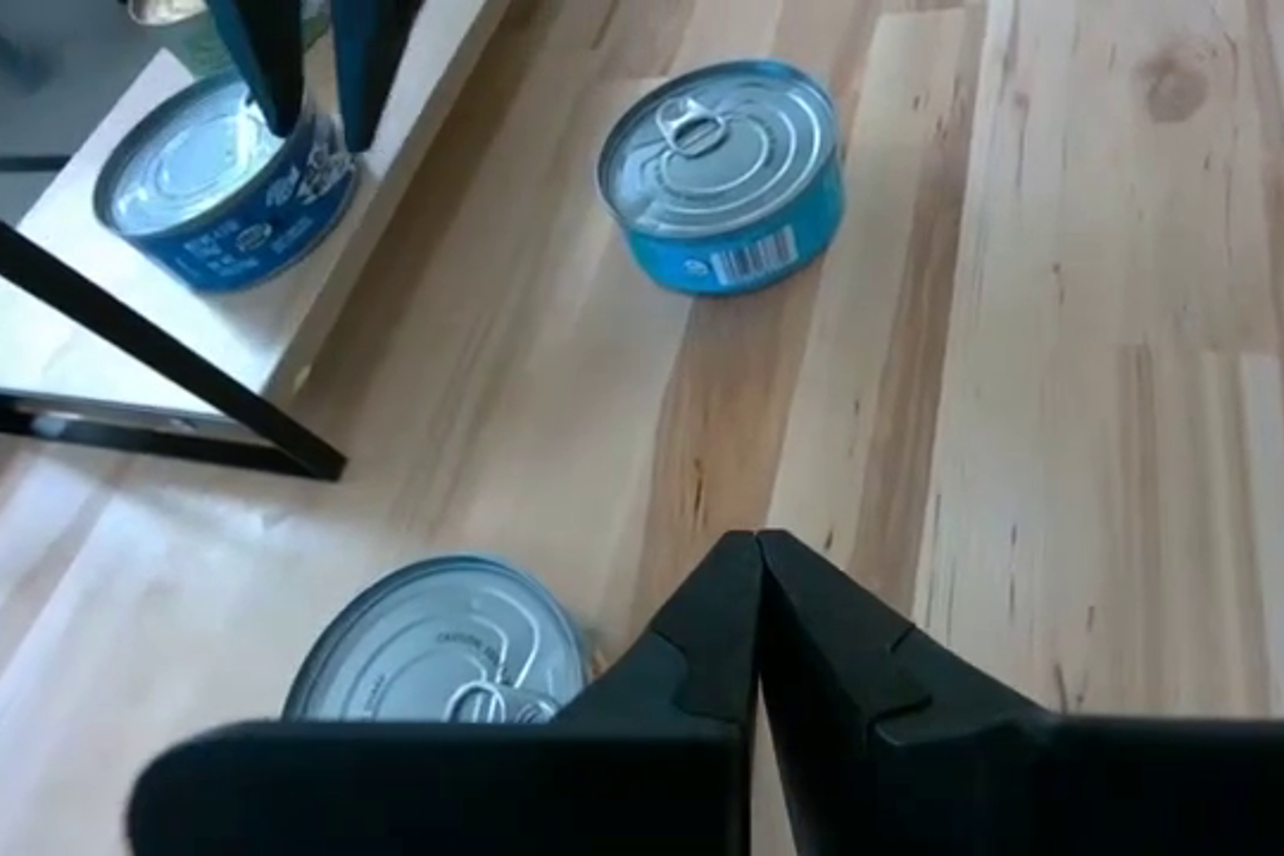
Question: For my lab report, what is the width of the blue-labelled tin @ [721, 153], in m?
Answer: 0.079 m

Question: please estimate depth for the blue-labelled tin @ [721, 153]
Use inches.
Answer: 10.3 in

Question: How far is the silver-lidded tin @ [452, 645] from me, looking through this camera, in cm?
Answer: 20.1 cm

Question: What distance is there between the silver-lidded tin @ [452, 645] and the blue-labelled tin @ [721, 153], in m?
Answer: 0.179 m

